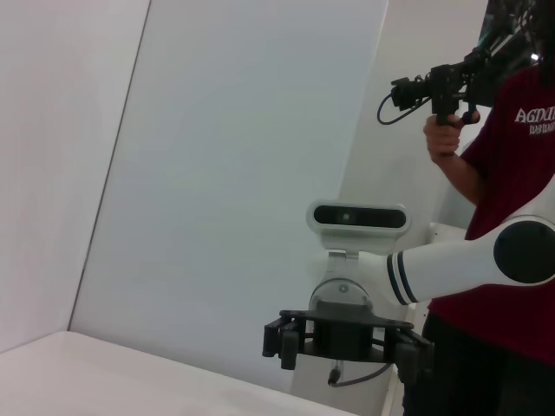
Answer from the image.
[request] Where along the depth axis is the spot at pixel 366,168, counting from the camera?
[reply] 1985 mm
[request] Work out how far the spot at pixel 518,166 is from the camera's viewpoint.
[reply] 1095 mm
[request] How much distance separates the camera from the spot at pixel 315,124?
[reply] 898 mm
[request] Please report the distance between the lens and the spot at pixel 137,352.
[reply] 860 mm
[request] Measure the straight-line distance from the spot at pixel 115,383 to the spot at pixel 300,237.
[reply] 364 mm
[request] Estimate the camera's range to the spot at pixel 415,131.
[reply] 1977 mm
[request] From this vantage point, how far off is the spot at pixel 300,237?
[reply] 892 mm
